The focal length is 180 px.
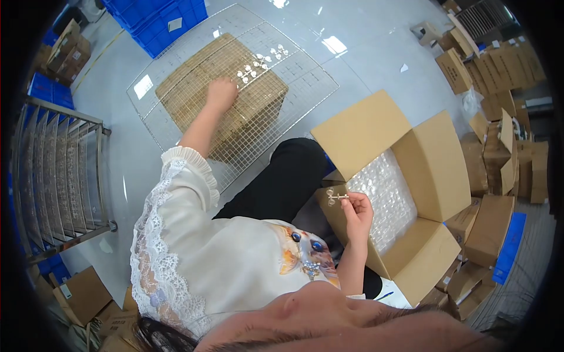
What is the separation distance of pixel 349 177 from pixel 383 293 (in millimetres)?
672

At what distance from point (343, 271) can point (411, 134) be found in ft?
1.603

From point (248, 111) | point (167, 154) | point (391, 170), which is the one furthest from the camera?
point (391, 170)

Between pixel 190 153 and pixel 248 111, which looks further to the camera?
pixel 248 111

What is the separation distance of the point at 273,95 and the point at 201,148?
0.918ft

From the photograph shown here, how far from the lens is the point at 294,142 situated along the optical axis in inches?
17.68

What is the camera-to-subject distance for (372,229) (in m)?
0.629

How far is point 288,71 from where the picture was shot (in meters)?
0.522

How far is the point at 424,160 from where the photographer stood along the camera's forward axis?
49.4 centimetres

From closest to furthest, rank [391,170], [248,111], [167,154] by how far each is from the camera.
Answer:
[167,154] → [248,111] → [391,170]

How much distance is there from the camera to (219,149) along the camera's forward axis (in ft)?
1.628

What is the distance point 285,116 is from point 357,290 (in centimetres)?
51.6

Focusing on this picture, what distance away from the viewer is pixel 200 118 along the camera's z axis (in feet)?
1.221

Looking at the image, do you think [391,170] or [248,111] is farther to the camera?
[391,170]

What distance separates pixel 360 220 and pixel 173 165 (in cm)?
39.2

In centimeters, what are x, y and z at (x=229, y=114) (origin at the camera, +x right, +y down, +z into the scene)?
(-16.9, -17.6, 49.7)

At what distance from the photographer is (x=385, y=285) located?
64.6cm

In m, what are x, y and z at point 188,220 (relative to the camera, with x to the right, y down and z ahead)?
(-0.138, 0.065, 0.222)

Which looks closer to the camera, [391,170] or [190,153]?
[190,153]

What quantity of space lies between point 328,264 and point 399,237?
0.544 m

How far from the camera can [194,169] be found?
0.332m

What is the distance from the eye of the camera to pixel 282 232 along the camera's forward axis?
0.338 metres

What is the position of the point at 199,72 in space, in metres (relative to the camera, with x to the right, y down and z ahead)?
(-0.281, -0.327, 0.472)
